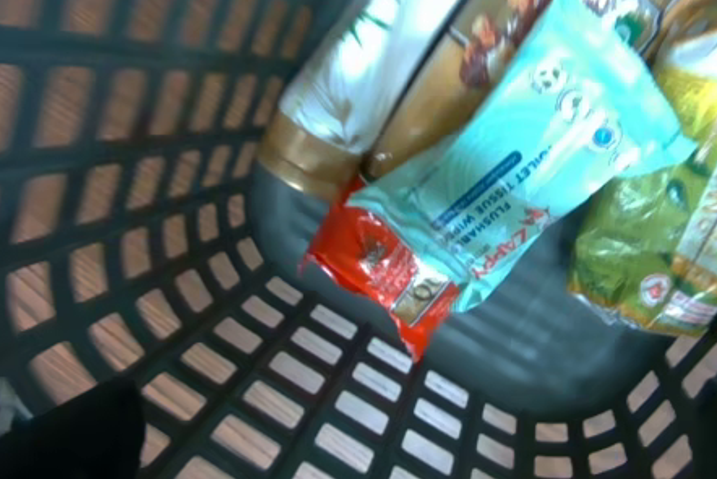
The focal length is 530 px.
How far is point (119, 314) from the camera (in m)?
0.21
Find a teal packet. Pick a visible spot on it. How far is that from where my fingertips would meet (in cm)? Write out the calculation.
Where the fingertips would meet: at (404, 407), depth ≈ 9.5 cm
Teal packet: at (575, 127), depth ≈ 20.2 cm
Ahead = object depth − fingertip depth = 20.2 − 9.5 = 10.7 cm
Right of the fingertips ≈ 6.4 cm
Down from the fingertips ≈ -6.9 cm
Total distance = √(ahead² + right² + down²) = √(10.7² + 6.4² + (-6.9)²) = 14.2 cm
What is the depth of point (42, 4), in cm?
13.3
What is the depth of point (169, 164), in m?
0.21
